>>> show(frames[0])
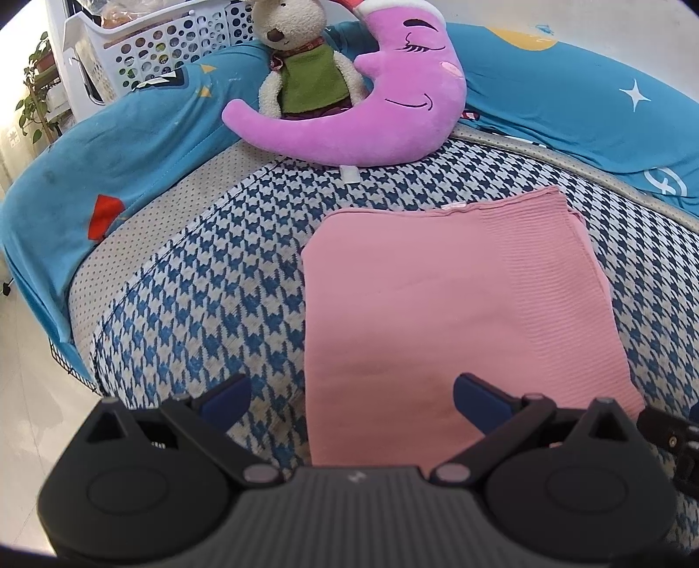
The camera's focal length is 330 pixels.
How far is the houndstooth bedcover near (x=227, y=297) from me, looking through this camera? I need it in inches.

9.5

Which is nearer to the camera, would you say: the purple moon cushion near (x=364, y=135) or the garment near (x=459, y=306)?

garment

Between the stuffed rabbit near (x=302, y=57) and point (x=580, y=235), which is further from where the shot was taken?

stuffed rabbit near (x=302, y=57)

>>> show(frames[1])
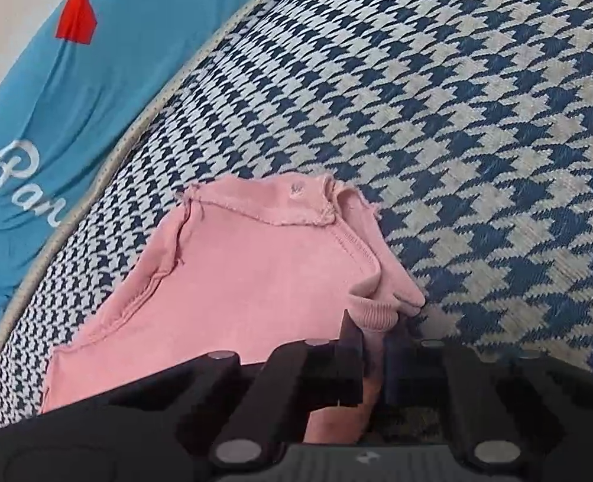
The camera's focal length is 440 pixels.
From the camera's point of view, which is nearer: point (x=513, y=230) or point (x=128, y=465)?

point (x=128, y=465)

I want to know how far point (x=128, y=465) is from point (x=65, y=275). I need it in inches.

15.7

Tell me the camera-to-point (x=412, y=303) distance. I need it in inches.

6.2

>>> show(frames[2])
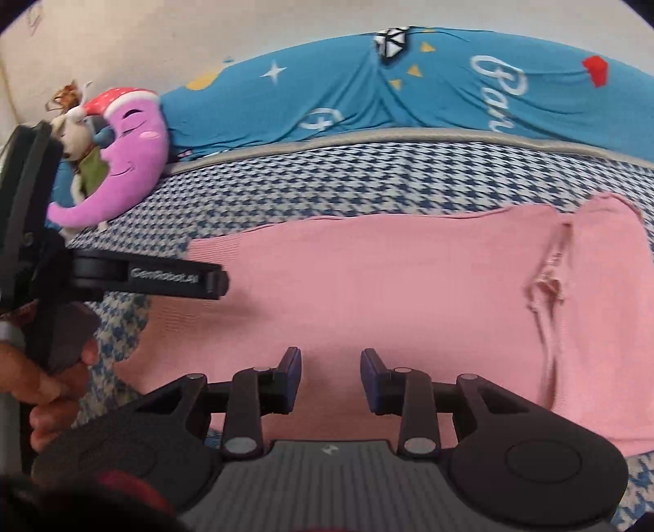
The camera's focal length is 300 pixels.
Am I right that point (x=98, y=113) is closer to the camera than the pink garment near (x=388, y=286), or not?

no

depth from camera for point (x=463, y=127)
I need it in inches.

14.4

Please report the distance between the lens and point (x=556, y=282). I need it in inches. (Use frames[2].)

6.2

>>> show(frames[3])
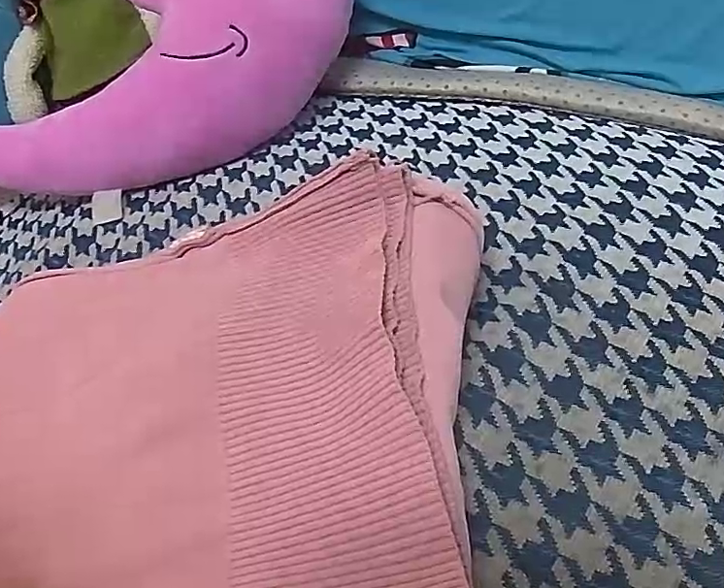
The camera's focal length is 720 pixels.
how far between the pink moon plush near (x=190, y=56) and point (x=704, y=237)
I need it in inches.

11.7

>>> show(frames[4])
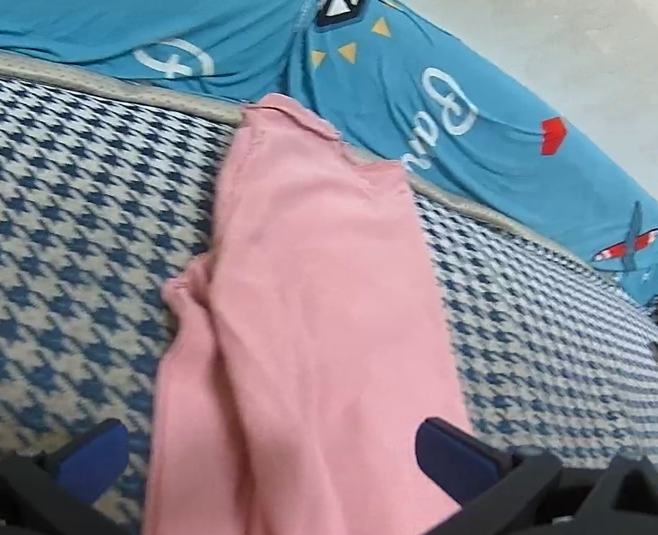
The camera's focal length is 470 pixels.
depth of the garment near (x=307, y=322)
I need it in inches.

10.9

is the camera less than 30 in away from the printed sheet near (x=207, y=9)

yes

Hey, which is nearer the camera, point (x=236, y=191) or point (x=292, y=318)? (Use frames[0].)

point (x=292, y=318)

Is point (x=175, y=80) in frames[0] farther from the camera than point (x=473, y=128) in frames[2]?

no

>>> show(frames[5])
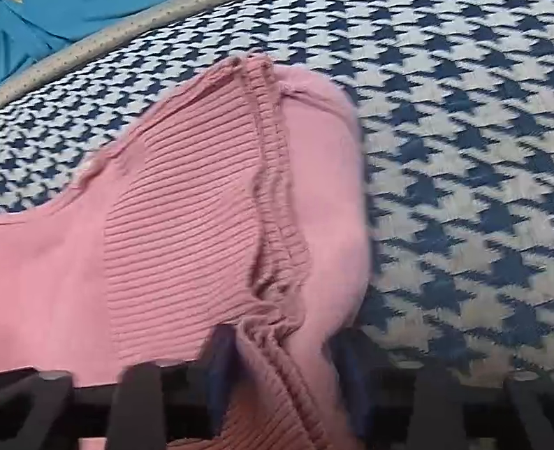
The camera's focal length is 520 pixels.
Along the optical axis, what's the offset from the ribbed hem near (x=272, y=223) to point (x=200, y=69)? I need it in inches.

6.4

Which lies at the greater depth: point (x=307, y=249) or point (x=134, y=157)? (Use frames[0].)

point (x=134, y=157)

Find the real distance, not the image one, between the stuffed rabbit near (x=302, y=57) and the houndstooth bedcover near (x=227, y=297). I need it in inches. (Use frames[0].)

14.1

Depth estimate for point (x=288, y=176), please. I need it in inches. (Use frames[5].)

5.8

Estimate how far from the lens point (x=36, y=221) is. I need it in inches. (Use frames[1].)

17.5

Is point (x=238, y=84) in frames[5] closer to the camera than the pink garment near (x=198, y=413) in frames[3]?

yes

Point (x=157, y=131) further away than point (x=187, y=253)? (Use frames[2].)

yes

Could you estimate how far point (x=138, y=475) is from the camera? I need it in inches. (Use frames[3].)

9.0

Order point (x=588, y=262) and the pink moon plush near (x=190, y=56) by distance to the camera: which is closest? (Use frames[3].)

point (x=588, y=262)

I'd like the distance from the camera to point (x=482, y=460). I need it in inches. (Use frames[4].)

3.9

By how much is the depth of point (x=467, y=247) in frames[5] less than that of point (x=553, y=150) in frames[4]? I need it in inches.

15.7

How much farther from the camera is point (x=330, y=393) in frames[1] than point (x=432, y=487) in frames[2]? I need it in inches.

1.8

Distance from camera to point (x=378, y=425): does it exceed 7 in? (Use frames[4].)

yes

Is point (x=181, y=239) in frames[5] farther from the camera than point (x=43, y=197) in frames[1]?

no

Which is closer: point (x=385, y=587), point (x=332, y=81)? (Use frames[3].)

point (x=385, y=587)

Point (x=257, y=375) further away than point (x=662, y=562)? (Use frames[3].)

yes

